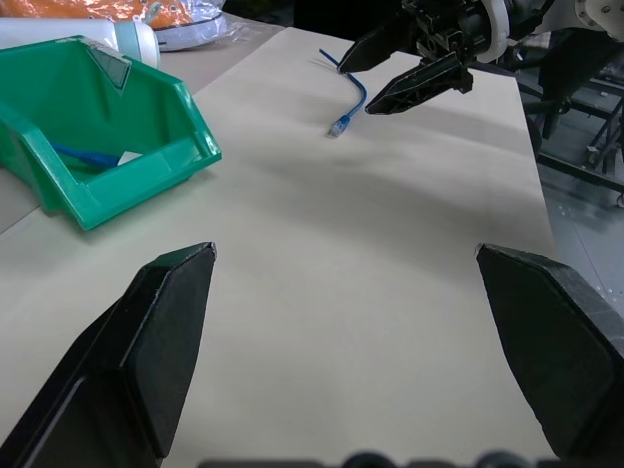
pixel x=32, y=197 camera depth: 29.1 centimeters
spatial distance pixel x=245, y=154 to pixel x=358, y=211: 11.9 centimeters
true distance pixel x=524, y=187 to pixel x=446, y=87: 14.2 centimeters
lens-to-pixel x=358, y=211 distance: 32.2 centimeters
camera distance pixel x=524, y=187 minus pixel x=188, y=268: 29.5 centimeters
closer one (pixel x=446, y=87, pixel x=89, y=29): pixel x=446, y=87
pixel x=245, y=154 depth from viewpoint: 36.1 centimeters
